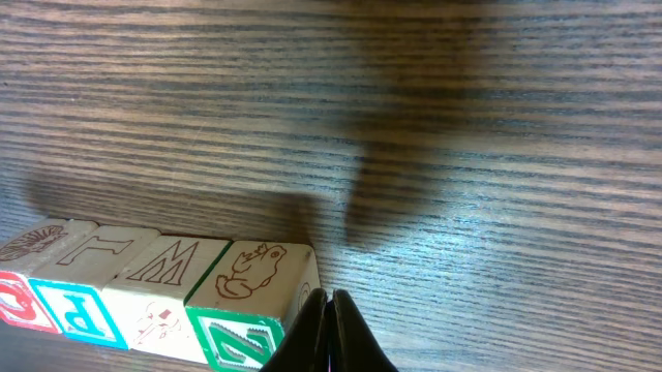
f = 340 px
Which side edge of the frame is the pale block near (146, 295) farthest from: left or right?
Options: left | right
right
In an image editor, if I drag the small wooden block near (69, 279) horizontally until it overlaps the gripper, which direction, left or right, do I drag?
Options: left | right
right
